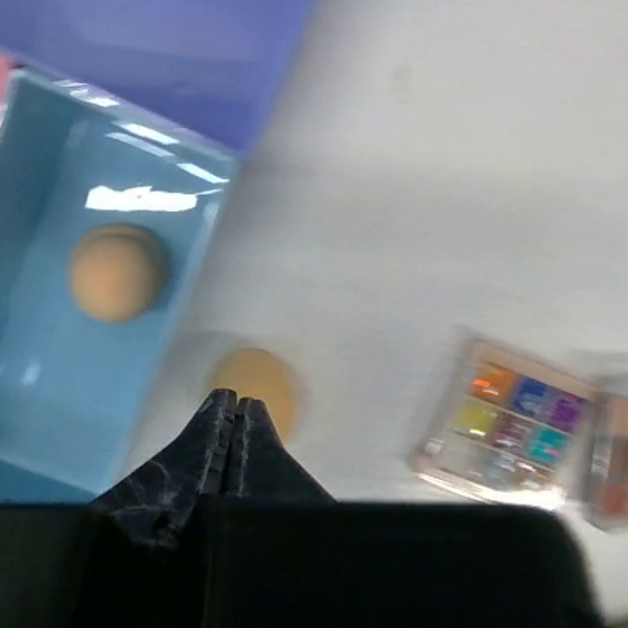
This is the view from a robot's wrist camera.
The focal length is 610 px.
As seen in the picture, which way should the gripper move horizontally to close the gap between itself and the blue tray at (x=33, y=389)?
left
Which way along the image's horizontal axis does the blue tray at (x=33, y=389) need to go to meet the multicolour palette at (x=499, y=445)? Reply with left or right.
right
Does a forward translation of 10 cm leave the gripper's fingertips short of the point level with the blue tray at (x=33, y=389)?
Nope.
